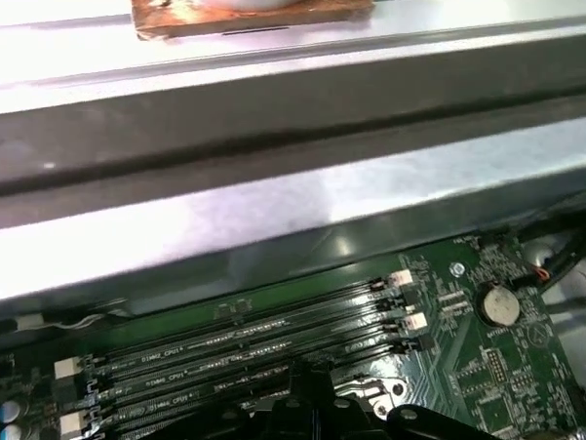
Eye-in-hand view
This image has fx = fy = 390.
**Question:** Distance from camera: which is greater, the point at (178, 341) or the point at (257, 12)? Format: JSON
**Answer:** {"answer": "point at (257, 12)"}

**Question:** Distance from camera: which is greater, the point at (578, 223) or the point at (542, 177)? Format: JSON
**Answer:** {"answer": "point at (578, 223)"}

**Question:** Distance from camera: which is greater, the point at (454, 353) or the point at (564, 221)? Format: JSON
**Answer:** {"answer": "point at (564, 221)"}

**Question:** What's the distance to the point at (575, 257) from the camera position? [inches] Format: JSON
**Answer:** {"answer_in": 9.0}

